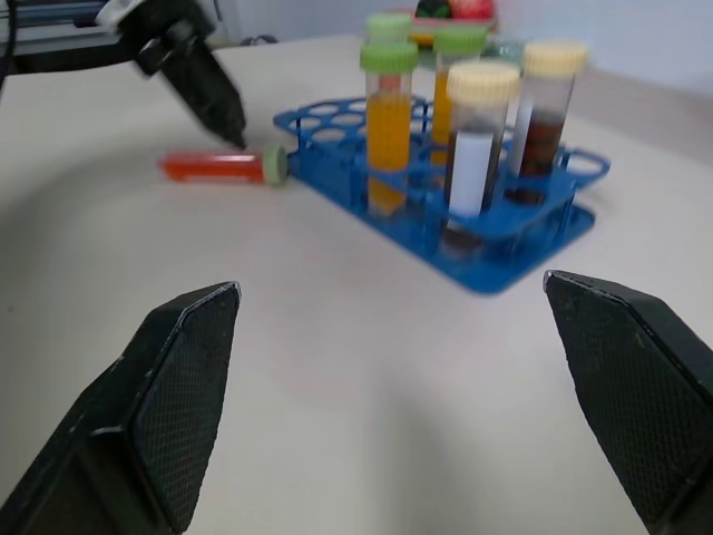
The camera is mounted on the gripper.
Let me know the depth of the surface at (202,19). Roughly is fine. 299 mm
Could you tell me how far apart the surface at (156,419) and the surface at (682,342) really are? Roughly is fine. 77 mm
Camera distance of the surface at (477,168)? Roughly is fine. 242 mm
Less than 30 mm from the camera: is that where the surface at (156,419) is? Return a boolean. False
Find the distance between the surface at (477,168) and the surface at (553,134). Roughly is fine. 68 mm
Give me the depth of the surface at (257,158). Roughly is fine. 357 mm
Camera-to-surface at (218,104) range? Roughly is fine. 328 mm
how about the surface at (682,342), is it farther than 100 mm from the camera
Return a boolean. False
